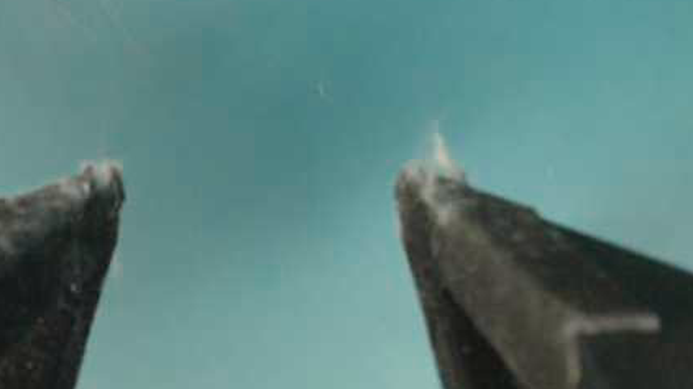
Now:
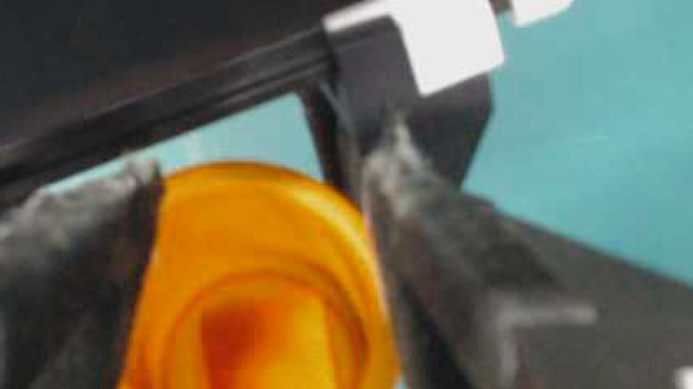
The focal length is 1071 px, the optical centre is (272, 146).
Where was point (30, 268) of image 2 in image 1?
on the gripper
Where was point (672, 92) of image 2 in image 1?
out of view
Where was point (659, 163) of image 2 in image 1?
out of view
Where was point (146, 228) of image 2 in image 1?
on the gripper
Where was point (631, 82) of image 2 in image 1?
out of view
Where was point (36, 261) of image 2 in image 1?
on the gripper
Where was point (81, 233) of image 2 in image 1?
on the gripper
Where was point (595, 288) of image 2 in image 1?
on the gripper
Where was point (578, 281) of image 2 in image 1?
on the gripper
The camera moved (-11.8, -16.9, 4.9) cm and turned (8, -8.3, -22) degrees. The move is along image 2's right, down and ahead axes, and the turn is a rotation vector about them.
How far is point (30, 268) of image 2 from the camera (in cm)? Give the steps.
In image 1: it moves with the camera, so can't triangulate
Depth by eye ≈ 10.5 cm
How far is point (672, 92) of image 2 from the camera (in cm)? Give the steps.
In image 1: out of view, so can't triangulate
Depth by eye ≈ 34.3 cm
